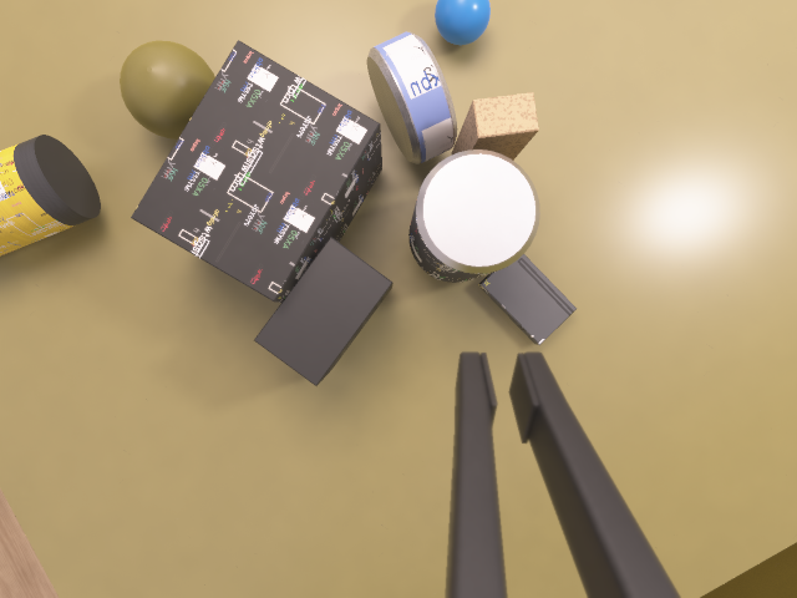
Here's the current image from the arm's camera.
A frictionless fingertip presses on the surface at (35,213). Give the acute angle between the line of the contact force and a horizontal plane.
39°
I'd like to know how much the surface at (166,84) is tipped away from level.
23°
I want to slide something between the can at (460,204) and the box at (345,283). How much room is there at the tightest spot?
3 cm
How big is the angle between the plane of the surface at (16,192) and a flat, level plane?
20°
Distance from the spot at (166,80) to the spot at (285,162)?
11 cm
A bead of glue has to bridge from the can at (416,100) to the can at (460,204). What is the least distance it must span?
2 cm
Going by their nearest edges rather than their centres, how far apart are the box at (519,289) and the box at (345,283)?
7 cm
